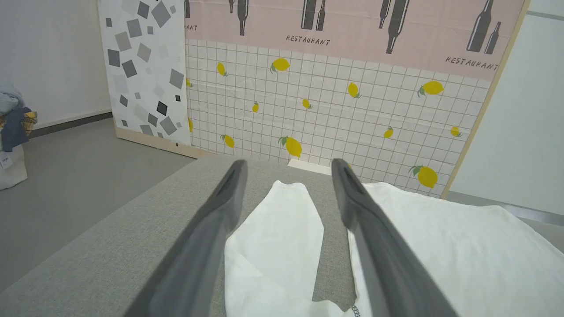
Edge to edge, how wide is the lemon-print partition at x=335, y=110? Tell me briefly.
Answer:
I'd estimate 0.469 m.
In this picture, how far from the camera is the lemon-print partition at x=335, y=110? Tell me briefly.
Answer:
Around 0.937 m.
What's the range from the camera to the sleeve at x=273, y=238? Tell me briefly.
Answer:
The depth is 0.300 m.
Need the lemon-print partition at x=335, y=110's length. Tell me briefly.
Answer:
That's around 1.269 m.
